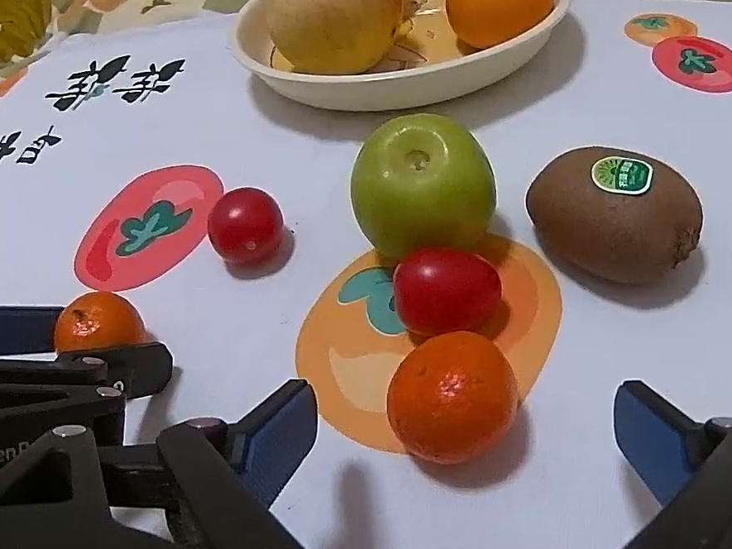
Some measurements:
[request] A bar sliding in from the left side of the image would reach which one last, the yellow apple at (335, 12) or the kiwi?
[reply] the kiwi
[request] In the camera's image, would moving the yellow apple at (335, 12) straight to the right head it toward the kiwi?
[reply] yes
